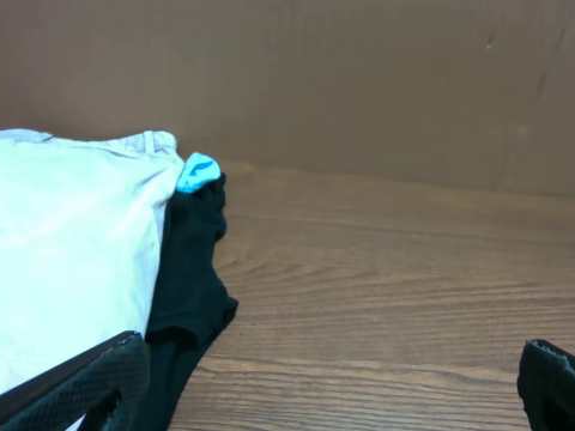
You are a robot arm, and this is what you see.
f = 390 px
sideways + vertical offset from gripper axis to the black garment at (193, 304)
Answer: Left by 11.2 cm, down by 12.3 cm.
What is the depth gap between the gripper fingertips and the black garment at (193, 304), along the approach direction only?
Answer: 17.0 cm.
